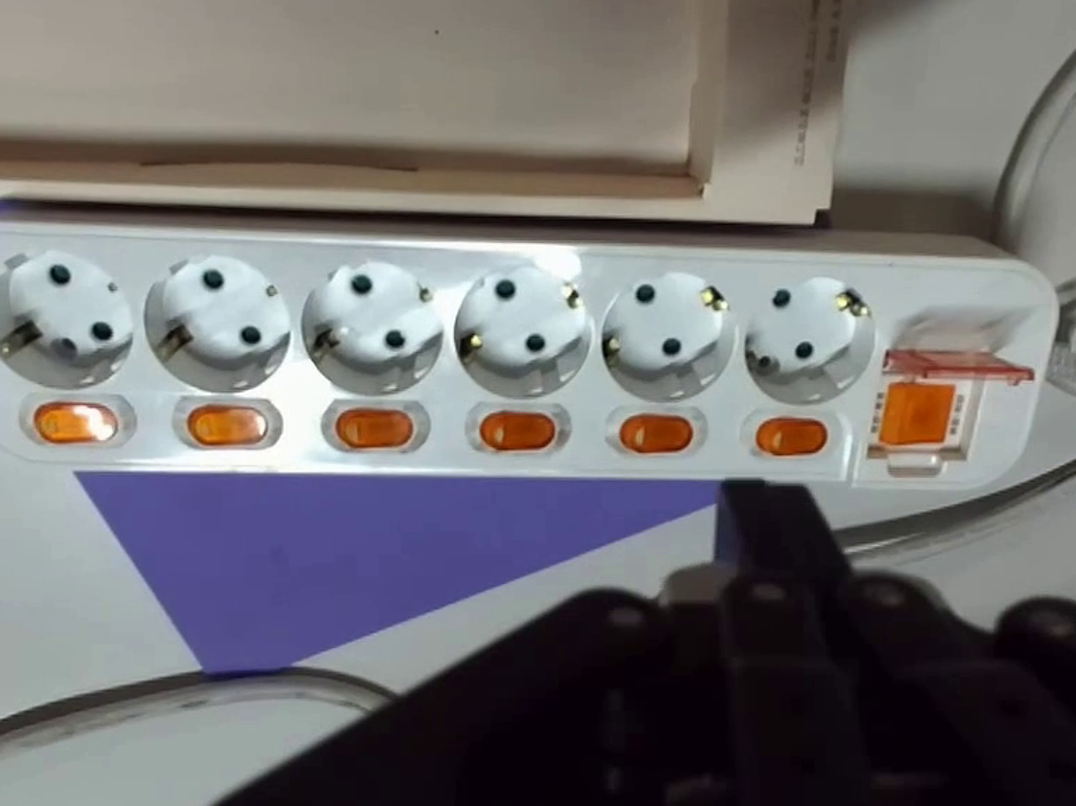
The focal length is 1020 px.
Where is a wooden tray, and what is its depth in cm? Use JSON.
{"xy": [774, 67], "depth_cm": 28.0}
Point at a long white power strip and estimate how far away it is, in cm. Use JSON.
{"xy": [449, 384], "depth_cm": 29.7}
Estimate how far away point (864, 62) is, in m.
0.313
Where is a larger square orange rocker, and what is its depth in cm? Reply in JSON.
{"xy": [915, 415], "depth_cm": 31.7}
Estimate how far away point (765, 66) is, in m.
0.280
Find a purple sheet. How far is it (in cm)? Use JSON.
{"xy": [355, 556], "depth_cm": 36.1}
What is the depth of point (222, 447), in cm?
30.1
